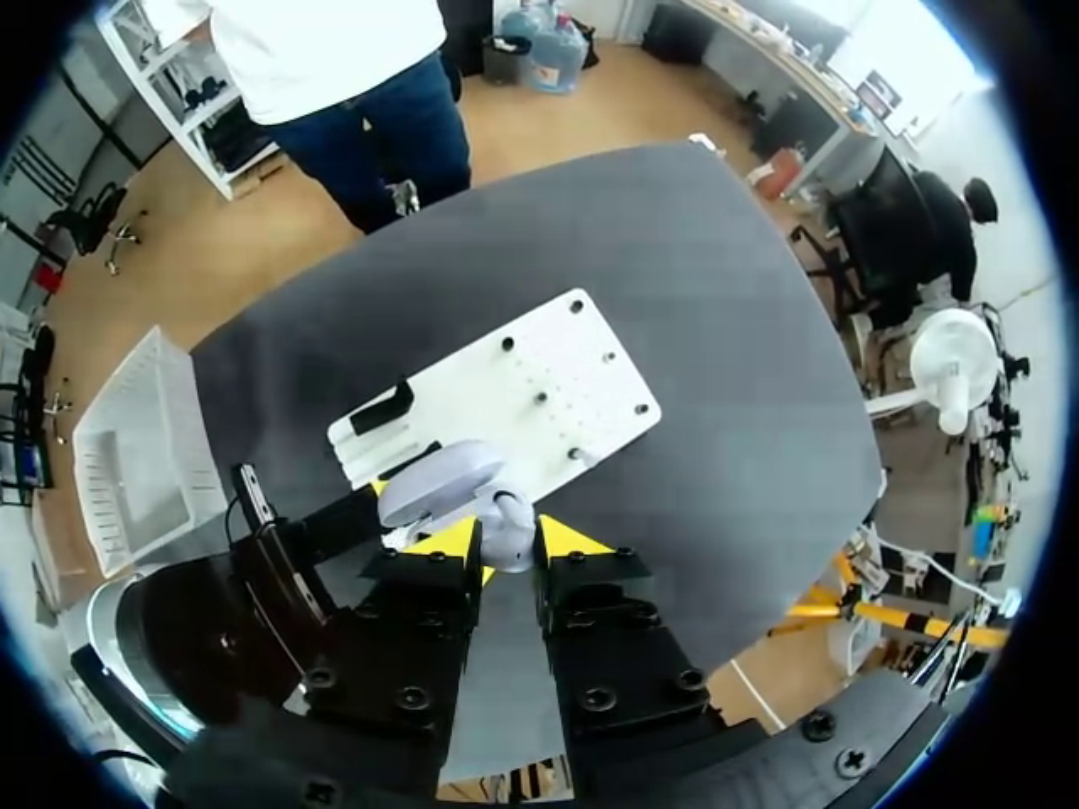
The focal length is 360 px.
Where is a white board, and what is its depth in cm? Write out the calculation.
Location: (560, 400)
Edge pixels: (455, 354), (536, 500)
Size in the image = sqrt((536 - 455)^2 + (500 - 354)^2) = 167 px
Real size: about 15.7 cm
Distance from the camera = focal length * real size / size in the image = 360 * 15.7 / 167 = 33.8 cm
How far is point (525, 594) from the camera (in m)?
0.307
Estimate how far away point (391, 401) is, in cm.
30.5
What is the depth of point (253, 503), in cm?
12.2
